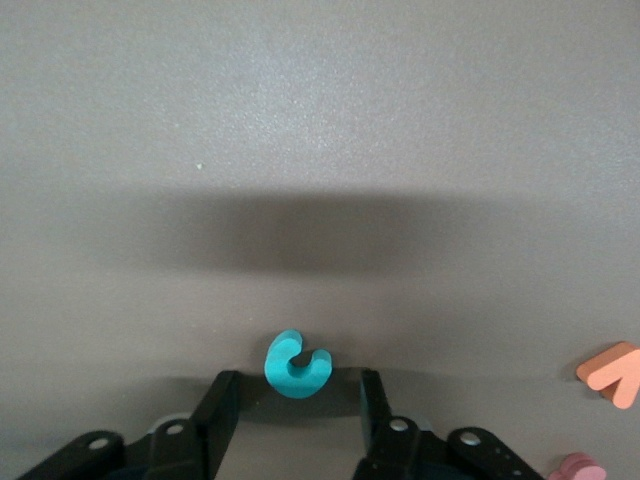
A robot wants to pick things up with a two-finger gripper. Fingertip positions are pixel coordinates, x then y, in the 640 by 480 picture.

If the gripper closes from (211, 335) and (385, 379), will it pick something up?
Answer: Yes

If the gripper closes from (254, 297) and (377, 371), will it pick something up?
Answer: No

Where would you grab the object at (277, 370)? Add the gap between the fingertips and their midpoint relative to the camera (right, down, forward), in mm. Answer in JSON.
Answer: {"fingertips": [[238, 361], [357, 368]], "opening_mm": 47, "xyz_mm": [-10, 47, 151]}

